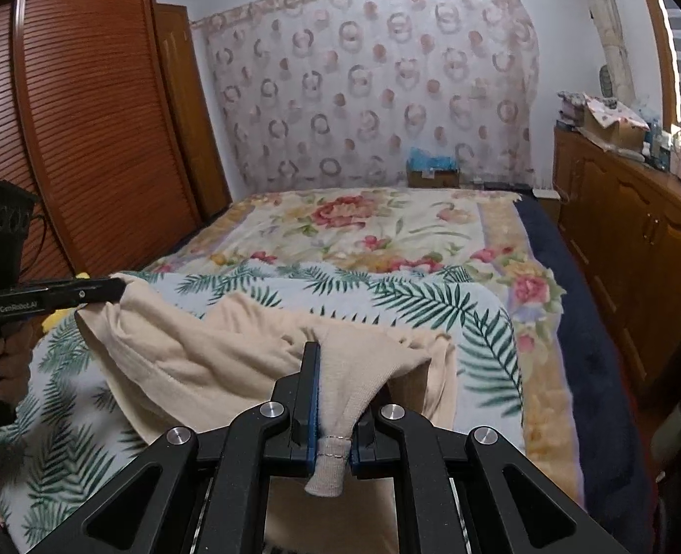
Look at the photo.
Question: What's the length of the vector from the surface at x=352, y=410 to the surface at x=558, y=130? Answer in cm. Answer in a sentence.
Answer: As the crow flies, the surface at x=352, y=410 to the surface at x=558, y=130 is 211.1 centimetres.

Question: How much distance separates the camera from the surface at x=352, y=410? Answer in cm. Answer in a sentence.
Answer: The surface at x=352, y=410 sits 8.2 centimetres from the camera.

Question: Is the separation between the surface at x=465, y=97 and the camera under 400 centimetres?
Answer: Yes

